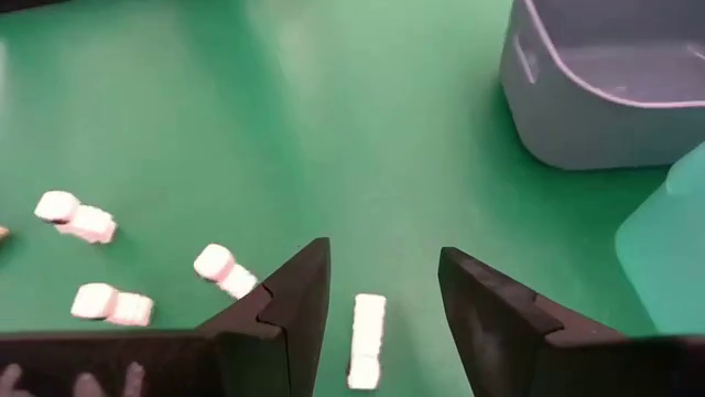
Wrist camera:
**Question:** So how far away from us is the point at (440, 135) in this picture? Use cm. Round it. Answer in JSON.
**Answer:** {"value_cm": 20}

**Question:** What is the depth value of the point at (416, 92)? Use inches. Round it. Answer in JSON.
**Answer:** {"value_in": 8}

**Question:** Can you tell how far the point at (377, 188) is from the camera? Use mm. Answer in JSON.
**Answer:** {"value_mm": 183}

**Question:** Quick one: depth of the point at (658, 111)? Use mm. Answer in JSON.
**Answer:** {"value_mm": 130}

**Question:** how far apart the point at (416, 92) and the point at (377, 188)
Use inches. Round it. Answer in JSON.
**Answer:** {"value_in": 3}

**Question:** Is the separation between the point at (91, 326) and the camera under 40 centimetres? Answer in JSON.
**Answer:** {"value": true}

